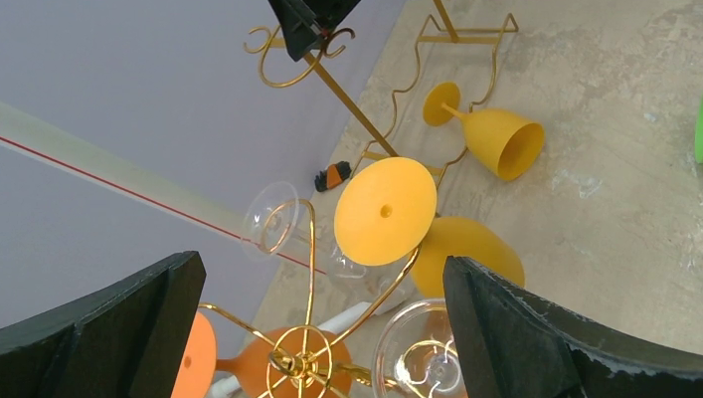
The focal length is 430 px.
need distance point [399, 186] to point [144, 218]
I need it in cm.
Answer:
roughly 47.1 cm
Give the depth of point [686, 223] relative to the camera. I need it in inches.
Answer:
18.3 in from the camera.
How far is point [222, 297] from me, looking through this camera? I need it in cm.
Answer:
That's 72.8 cm.
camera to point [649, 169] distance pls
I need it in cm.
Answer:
Depth: 50.4 cm.
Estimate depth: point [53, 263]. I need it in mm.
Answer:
The camera is 539 mm from point [53, 263].
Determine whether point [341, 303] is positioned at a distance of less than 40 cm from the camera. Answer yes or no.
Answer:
no
